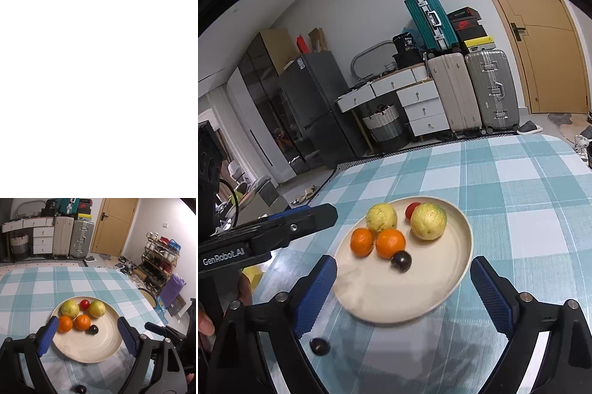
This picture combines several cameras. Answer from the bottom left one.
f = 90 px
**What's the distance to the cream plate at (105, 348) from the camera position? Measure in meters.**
0.230

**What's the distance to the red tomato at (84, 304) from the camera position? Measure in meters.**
0.294

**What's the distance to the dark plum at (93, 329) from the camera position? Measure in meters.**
0.244

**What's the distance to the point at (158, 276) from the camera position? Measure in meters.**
1.499

